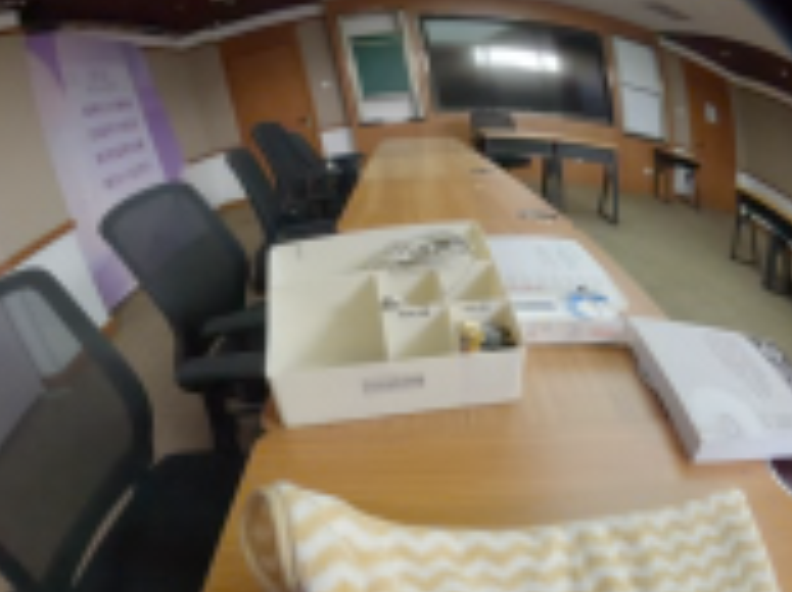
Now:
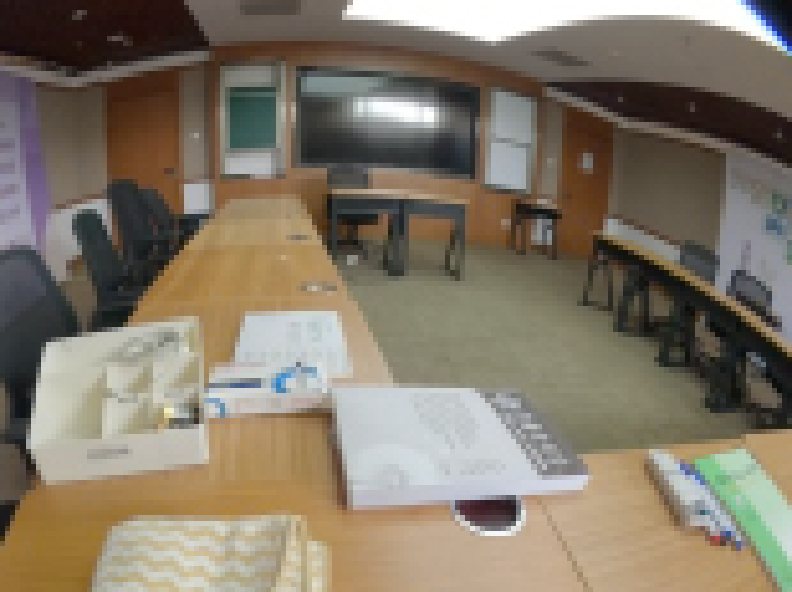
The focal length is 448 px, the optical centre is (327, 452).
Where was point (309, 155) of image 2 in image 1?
[445, 100]
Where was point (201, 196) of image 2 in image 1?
[342, 143]
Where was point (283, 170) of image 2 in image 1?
[421, 115]
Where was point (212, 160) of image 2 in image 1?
[346, 108]
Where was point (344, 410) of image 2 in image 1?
[654, 344]
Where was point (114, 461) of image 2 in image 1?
[399, 395]
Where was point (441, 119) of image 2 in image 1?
[564, 67]
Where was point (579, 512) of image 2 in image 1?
out of view
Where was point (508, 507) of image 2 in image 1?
out of view
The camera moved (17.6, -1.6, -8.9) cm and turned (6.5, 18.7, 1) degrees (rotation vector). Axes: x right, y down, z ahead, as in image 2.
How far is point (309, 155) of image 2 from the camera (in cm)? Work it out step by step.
Same point in image 1: (445, 100)
Lens distortion: too large to triangulate
Depth ~ 447.8 cm
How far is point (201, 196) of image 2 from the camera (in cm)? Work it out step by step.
Same point in image 1: (342, 143)
Lens distortion: too large to triangulate
Depth ~ 471.7 cm
